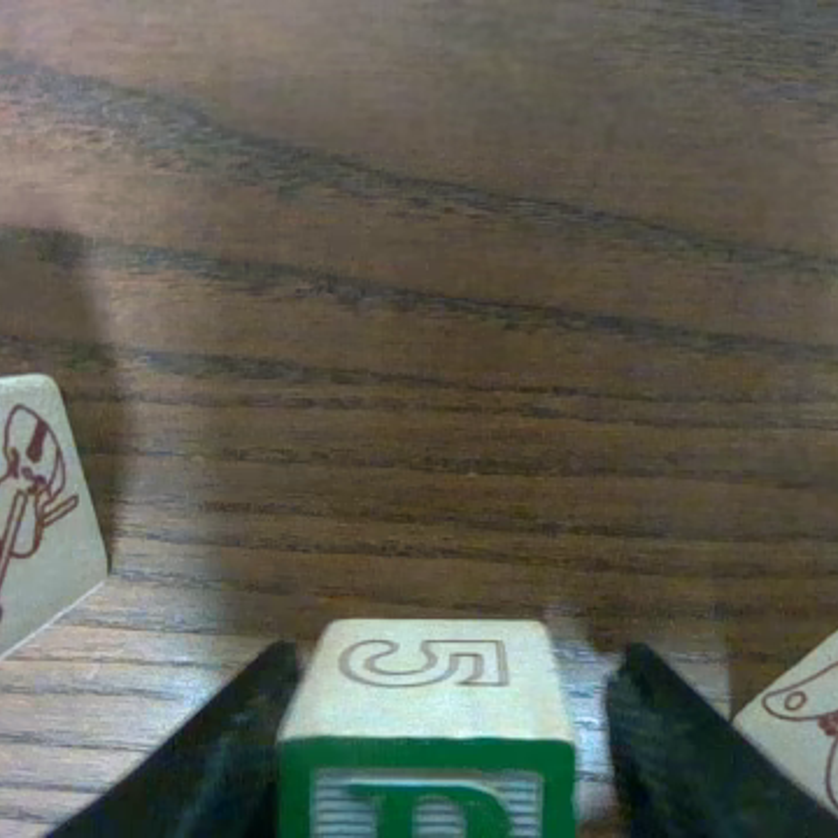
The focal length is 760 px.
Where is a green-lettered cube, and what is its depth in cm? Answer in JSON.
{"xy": [427, 734], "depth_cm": 7.4}
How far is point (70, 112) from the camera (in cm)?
9.7
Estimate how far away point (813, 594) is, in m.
0.10
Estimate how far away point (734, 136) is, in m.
0.10
